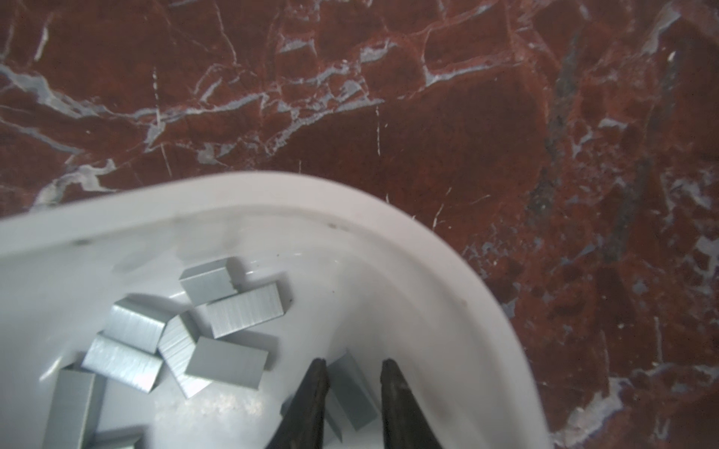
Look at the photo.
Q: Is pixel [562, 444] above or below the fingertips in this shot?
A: below
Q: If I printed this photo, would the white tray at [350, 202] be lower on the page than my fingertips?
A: no
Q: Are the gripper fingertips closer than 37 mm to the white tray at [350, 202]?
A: no
